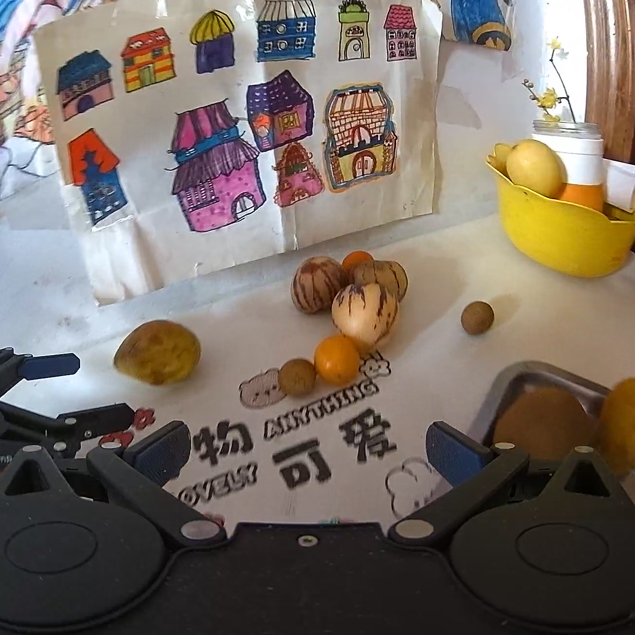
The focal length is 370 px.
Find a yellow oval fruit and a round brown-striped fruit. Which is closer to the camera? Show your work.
Yellow oval fruit: pixel (536, 168), depth ≈ 25.4 cm
Round brown-striped fruit: pixel (321, 276), depth ≈ 29.9 cm
Comparison: 25.4 < 29.9
Answer: yellow oval fruit
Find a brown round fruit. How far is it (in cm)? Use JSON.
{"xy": [478, 314], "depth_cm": 27.4}
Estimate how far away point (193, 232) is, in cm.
30.3
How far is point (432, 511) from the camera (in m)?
0.06
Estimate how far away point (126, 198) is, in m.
0.26
